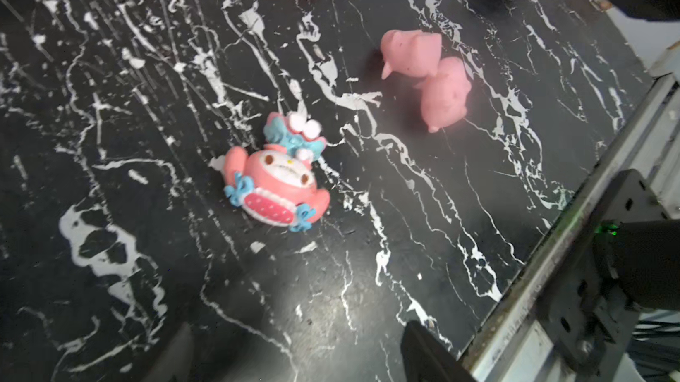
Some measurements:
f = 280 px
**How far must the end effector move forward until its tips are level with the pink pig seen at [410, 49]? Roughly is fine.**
14 centimeters.

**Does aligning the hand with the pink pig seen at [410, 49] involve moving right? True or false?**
true

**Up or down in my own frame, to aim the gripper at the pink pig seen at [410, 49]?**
Up.

